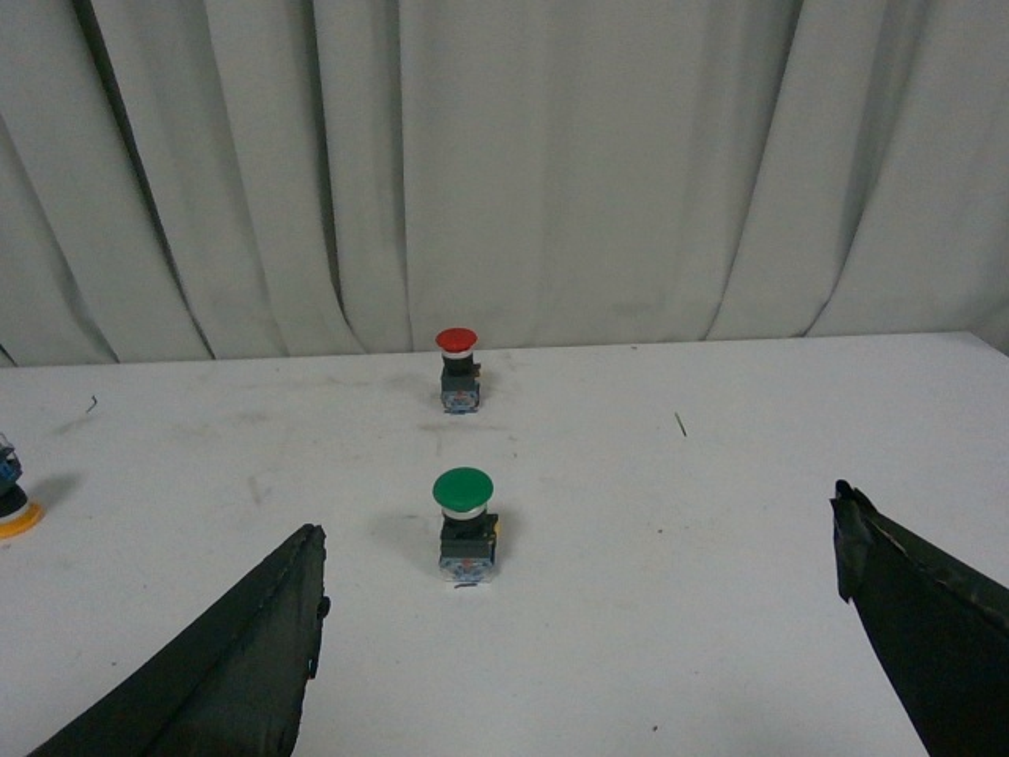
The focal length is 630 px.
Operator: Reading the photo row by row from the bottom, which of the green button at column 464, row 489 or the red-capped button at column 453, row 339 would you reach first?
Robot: The green button
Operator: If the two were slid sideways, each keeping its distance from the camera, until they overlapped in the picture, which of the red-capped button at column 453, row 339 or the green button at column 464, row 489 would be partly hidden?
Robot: The red-capped button
